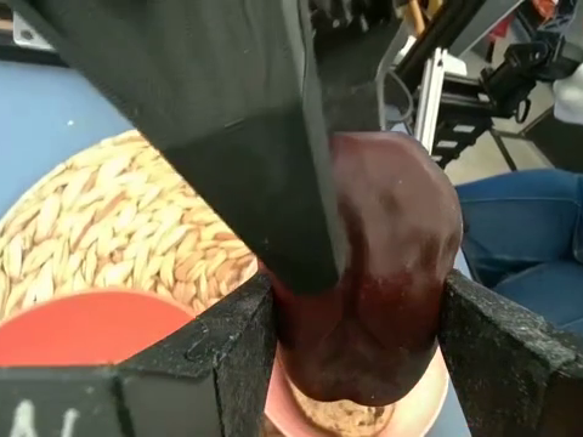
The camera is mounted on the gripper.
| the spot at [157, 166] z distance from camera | 364 millimetres |
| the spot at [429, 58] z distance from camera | 499 millimetres |
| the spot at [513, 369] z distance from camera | 65 millimetres |
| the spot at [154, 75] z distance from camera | 65 millimetres |
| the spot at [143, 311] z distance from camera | 243 millimetres |
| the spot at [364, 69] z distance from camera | 145 millimetres |
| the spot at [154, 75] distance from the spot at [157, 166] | 316 millimetres |
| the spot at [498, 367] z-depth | 69 millimetres |
